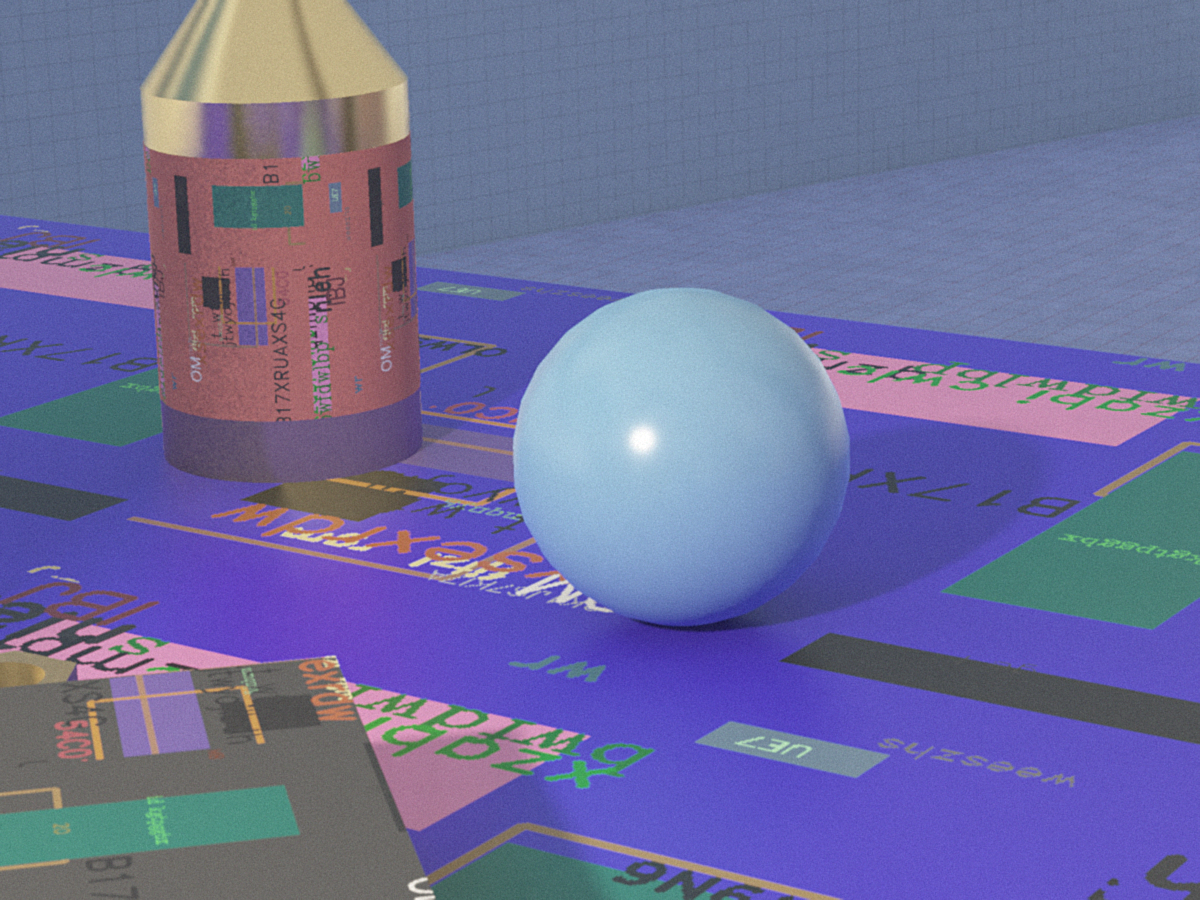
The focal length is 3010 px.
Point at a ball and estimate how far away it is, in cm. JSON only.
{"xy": [681, 456], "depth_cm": 56.3}
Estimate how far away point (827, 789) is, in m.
0.516
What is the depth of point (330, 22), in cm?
69.5
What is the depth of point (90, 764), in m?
0.448
